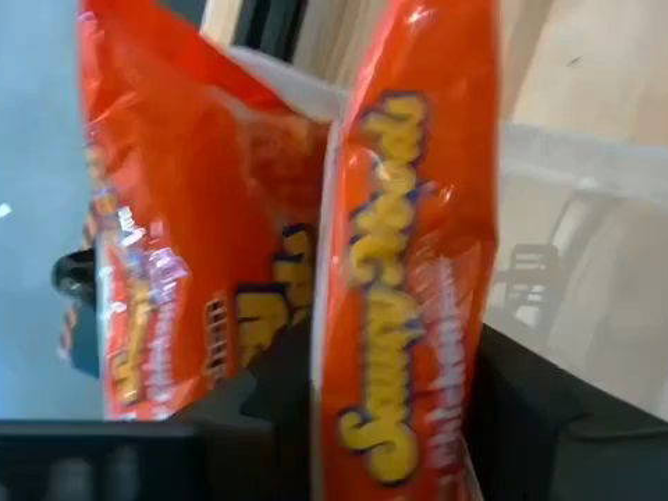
- the tub at (640, 238) z-depth (inches): 6.6
- range to the red-orange noodle packet at (407, 265) (inches): 2.6
- the point at (124, 38) distance from viewpoint (inches): 3.6
- the point at (274, 52) depth (from camera) (inches): 7.3
